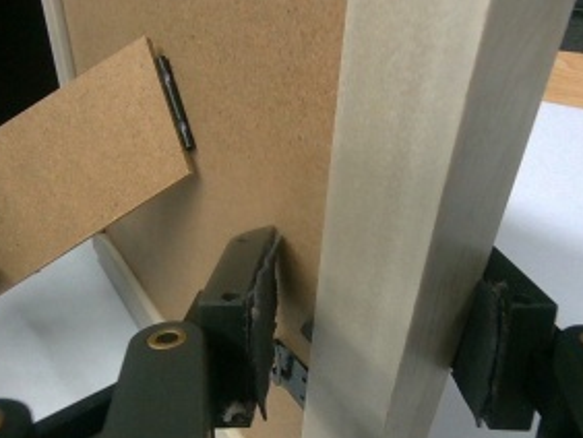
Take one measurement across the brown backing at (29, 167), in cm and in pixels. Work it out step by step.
Real size ~ 5.2 cm
Edges: (4, 127), (77, 242)
Size in the image = sqrt((77 - 4)**2 + (242 - 127)**2) = 136 px
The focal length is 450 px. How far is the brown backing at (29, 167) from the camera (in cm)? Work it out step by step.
Depth = focal length * real size / size in the image = 450 * 5.2 / 136 = 17.2 cm
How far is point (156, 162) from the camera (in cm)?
15.9
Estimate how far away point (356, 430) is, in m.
0.085
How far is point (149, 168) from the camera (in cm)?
16.0
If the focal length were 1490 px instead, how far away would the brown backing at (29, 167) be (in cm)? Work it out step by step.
Depth = focal length * real size / size in the image = 1490 * 5.2 / 136 = 57.0 cm
